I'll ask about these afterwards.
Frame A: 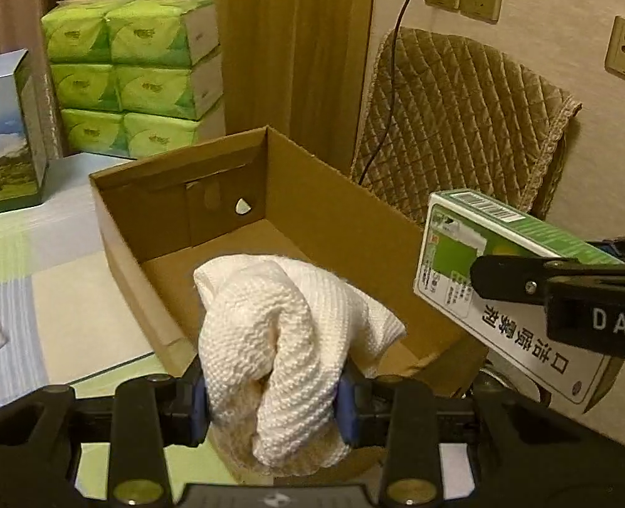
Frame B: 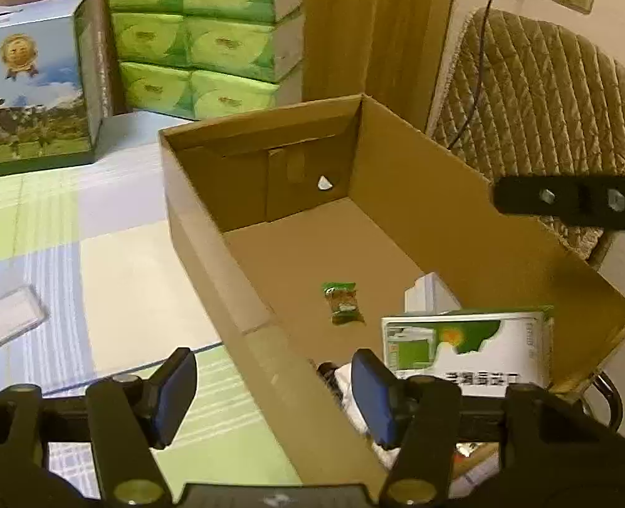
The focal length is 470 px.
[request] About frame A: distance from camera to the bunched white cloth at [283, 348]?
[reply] 12.3 centimeters.
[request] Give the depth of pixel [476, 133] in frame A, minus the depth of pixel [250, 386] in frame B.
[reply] 42.0 centimeters.
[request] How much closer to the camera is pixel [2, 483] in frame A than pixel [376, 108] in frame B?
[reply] 39.1 centimeters.
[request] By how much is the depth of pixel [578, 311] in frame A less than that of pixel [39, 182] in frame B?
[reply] 37.8 centimeters.
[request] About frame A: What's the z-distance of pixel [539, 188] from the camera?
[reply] 68.2 centimeters.
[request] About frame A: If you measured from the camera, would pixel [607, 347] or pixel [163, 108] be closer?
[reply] Pixel [607, 347].
